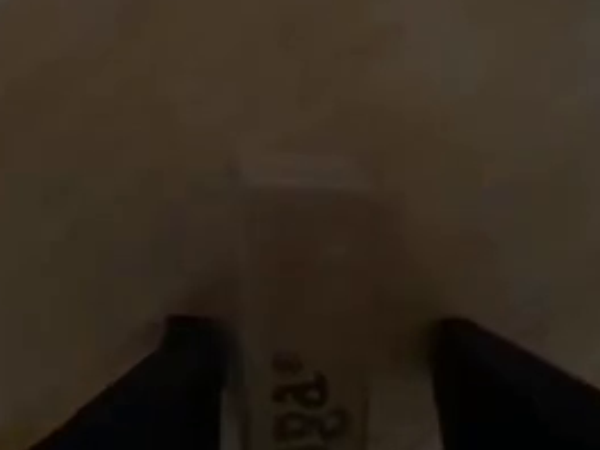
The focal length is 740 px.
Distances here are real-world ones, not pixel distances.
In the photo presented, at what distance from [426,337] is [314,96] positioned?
0.131 ft

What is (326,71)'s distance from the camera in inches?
3.98

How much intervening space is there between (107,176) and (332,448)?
0.051 m

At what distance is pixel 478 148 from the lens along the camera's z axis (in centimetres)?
10.6

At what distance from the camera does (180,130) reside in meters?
0.102

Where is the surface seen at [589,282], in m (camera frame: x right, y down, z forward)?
(0.043, 0.009, 0.112)

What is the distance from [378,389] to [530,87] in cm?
5.0

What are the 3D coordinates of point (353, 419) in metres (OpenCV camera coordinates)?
(0.008, 0.028, 0.107)

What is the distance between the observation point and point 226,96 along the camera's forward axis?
0.101m

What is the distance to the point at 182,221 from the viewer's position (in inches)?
4.13

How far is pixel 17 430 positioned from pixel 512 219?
0.081 meters

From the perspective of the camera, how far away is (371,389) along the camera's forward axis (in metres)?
0.114

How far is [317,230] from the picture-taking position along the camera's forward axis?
0.103 meters

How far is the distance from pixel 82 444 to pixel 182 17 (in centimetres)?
5.8

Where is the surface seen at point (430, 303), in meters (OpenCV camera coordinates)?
(0.019, 0.012, 0.111)

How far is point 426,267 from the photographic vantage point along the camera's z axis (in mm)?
109

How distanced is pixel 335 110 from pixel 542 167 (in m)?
0.031

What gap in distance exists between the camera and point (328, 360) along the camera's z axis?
105 millimetres
